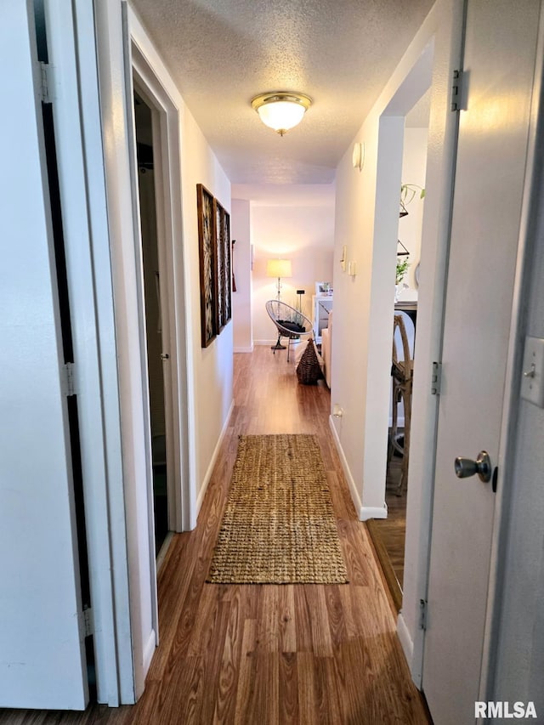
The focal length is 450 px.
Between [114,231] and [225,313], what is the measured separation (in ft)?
8.41

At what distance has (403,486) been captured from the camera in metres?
2.92

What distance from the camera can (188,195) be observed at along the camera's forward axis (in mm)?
2395

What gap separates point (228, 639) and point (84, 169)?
1.72 m

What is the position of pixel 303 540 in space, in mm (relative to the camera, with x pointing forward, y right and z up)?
(2393, 164, -944)

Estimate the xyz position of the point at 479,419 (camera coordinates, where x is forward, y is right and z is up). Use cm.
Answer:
(108, 50, -14)

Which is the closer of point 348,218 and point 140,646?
point 140,646

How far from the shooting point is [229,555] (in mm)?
2275

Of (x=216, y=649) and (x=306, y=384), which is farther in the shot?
(x=306, y=384)

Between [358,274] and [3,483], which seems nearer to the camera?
[3,483]

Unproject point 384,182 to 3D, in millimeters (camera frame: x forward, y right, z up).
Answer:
(2309, 575, 920)

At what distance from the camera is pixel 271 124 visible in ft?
7.36

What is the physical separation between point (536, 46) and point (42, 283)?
1.26 m

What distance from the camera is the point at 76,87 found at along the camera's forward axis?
121cm

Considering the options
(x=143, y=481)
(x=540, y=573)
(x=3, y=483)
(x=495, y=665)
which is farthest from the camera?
(x=143, y=481)

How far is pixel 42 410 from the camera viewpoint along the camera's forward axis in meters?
1.31

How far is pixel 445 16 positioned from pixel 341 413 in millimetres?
2591

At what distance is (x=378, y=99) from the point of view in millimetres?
2207

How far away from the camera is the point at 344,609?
1917 millimetres

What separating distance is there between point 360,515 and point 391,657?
955mm

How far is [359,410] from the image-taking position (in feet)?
8.96

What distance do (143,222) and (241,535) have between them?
2.07 meters

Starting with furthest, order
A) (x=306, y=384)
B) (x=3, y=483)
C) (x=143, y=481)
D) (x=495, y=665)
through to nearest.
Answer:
(x=306, y=384) → (x=143, y=481) → (x=3, y=483) → (x=495, y=665)
